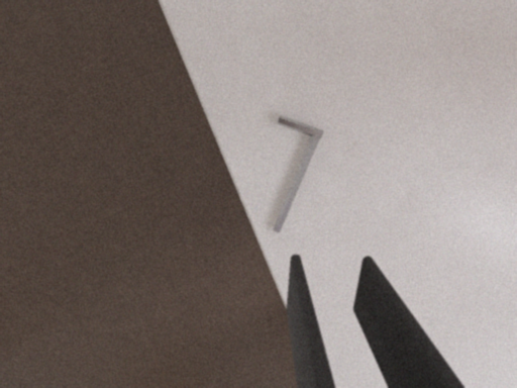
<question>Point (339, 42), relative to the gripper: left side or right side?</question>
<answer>right</answer>
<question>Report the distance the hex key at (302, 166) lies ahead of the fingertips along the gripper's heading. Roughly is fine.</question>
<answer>12 cm</answer>
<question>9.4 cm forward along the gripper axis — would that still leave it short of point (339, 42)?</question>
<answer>yes</answer>
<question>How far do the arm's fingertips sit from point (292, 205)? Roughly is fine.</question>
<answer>13 cm</answer>
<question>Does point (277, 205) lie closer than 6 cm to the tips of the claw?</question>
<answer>no</answer>
